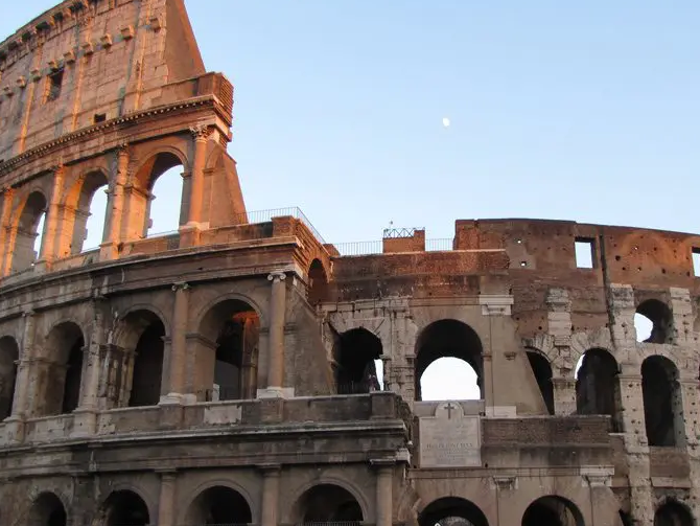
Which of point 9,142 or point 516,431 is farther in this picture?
point 9,142

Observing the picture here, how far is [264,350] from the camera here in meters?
20.0

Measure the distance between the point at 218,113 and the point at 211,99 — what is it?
1.34 feet

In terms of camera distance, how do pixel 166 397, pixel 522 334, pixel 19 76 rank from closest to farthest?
pixel 166 397
pixel 522 334
pixel 19 76

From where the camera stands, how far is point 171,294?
69.8 ft

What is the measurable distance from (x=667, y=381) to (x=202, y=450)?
47.2 feet

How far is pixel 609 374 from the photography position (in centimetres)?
2579

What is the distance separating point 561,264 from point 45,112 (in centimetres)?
1590

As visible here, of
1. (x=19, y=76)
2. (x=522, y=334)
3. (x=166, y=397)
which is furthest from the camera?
(x=19, y=76)

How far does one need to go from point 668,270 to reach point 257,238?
491 inches

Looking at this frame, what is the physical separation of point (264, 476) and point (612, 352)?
1066 centimetres

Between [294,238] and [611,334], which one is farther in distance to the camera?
[611,334]

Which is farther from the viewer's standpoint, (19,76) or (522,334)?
(19,76)

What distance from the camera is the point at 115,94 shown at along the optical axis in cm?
2457

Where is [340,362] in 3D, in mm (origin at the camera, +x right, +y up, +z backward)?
(-269, -2750, -23922)

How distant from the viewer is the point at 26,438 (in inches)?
863

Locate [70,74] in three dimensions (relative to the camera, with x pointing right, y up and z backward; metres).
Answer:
(-8.27, 5.56, -26.24)

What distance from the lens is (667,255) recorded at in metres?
25.3

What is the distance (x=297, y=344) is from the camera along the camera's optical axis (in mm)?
19874

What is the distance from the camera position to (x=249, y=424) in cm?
1927

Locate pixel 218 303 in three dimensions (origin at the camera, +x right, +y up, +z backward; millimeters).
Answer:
(-3121, -978, -20820)

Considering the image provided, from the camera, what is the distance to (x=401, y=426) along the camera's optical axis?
18.3m

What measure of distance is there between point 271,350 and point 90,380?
490 centimetres
